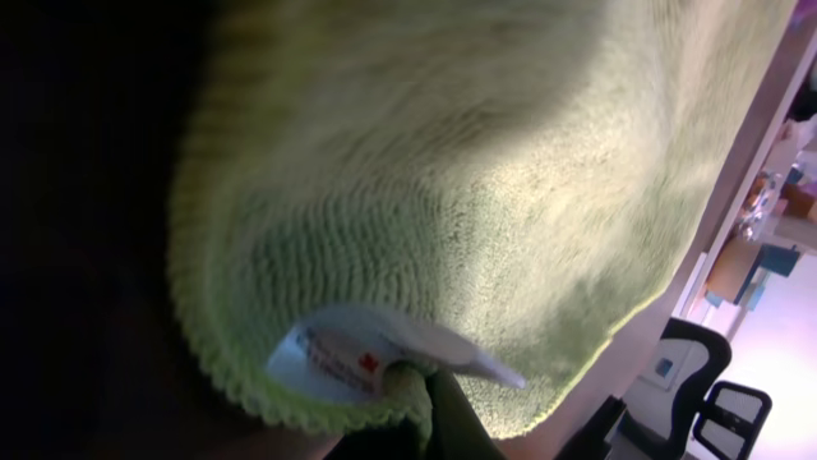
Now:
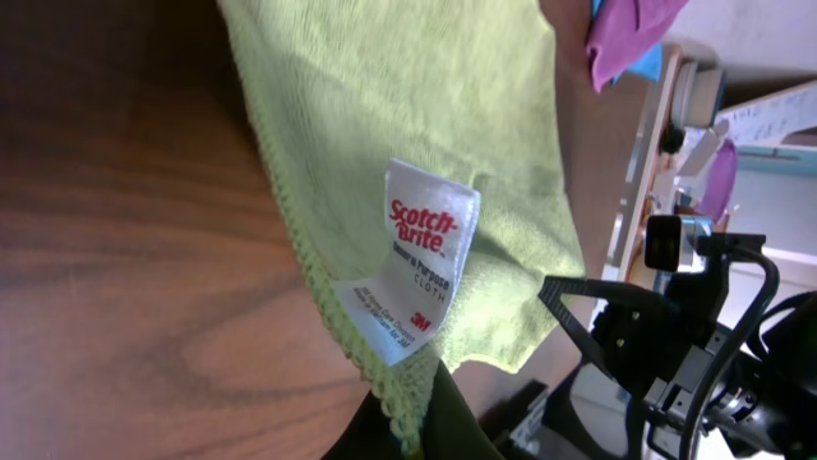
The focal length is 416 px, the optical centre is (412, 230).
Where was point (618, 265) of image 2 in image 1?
[706, 250]
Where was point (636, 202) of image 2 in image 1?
[744, 179]
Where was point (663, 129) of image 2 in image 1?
[799, 89]
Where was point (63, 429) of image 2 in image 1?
out of view
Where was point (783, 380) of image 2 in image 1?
out of view
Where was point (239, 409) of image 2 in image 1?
out of view
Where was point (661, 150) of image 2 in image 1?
[789, 115]
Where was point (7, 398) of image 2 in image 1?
out of view
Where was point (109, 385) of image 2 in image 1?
out of view
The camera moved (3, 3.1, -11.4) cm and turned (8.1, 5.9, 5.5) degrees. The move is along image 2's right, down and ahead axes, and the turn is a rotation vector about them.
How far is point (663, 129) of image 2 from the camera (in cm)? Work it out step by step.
Match in image 1: (799, 89)
Lens distortion: small
Without the rotation = (799, 89) rotated by (-8.1, -5.9, -5.5) degrees = (703, 131)
Shift in x = 703 - 663 = 40 px
Pixels from centre = 703 - 412 = 291 px
Depth = (focal length * move right - pixels from centre * move ahead) / shift = (416 * 3 - 291 * (-11.4)) / 40 = (1248 - (-3317.4)) / 40 = 4565.4 / 40 = 114.1 cm
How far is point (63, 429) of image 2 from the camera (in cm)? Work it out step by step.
Match in image 1: out of view, so can't triangulate
Estimated depth: about 12.6 cm
